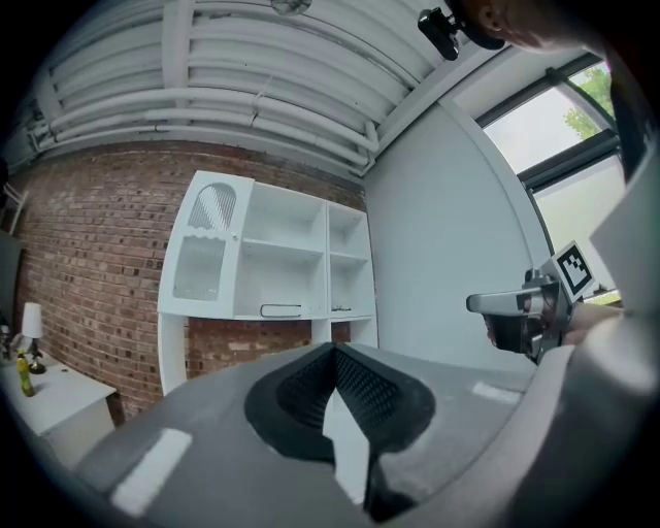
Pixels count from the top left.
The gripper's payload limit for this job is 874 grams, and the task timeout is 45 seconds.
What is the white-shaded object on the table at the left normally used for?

Providing light

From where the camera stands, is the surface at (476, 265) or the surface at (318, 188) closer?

the surface at (476, 265)

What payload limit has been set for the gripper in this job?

The payload limit for the gripper is 874 grams.

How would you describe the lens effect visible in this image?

Wide fisheye distortion with dark corners

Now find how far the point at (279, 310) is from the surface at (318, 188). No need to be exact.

roughly 107 centimeters

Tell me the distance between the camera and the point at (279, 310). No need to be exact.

roughly 58 centimeters

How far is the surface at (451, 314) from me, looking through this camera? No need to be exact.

roughly 72 centimeters

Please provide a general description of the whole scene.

The photo shows an indoor room with a brick wall, a pale painted wall and a white ceiling with exposed pipes. A white cabinet with shelves and a door stands against the brick wall, and a white table holding a few items is at the left. Part of a person is visible at the right near a window, beside a handheld device bearing a black-and-white square marker.

